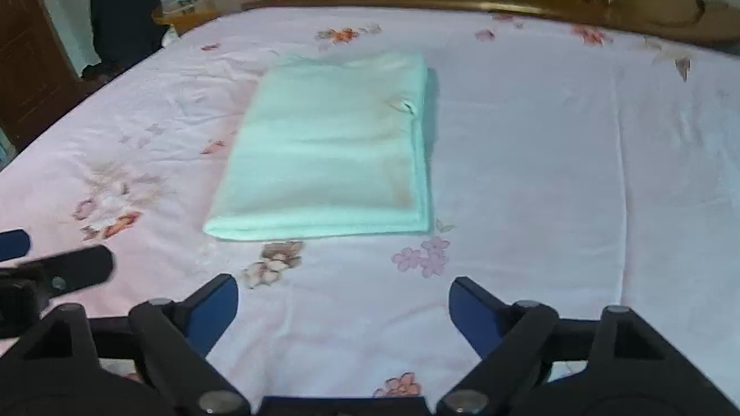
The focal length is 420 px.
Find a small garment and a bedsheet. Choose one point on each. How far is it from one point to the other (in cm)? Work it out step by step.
Small garment: pixel (329, 149), depth ≈ 38.6 cm
Bedsheet: pixel (600, 169), depth ≈ 32.8 cm
Gap in the image plane ≈ 24.6 cm
Depth gap = 38.6 - 32.8 = 5.8 cm
Straight-line distance = sqrt(gap in the image plane^2 + depth gap^2) = sqrt(24.6^2 + 5.8^2) = 25.3 cm
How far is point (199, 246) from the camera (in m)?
0.36
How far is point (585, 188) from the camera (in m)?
0.32
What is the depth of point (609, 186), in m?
0.31
